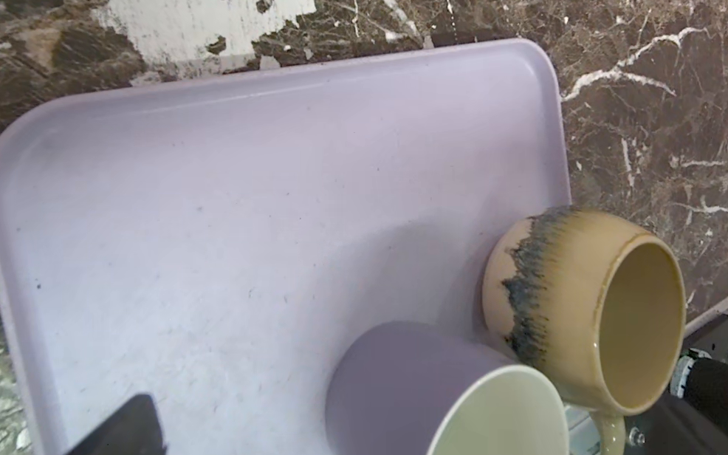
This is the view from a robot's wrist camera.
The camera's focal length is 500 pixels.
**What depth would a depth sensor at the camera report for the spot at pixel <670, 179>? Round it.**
42 centimeters

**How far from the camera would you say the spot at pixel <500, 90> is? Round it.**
31 centimeters

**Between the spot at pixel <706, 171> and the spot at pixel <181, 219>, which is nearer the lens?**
the spot at pixel <181, 219>

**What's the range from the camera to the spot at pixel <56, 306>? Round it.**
21 centimeters

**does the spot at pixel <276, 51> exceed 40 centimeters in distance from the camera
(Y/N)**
N

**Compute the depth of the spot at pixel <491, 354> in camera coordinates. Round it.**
22 centimeters

